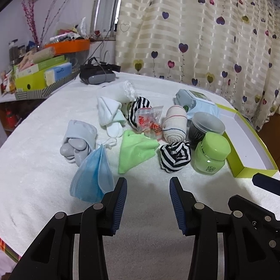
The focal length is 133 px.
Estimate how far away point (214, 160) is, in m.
0.188
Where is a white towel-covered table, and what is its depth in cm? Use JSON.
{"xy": [40, 171], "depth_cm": 16.2}
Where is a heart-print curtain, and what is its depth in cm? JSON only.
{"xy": [201, 42], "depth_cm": 53.8}
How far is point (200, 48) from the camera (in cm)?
56.5
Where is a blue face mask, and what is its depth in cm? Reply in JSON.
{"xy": [92, 174], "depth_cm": 14.9}
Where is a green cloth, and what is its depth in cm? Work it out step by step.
Location: (136, 151)
Opposite edges: (119, 151), (151, 157)
Size in pixels = √((151 − 119)² + (157 − 151)²) = 33 px
Actual size ≈ 5.5 cm
Depth = focal length × actual size / size in pixels = 133 × 5.5 / 33 = 22.2 cm
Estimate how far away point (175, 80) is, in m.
0.775
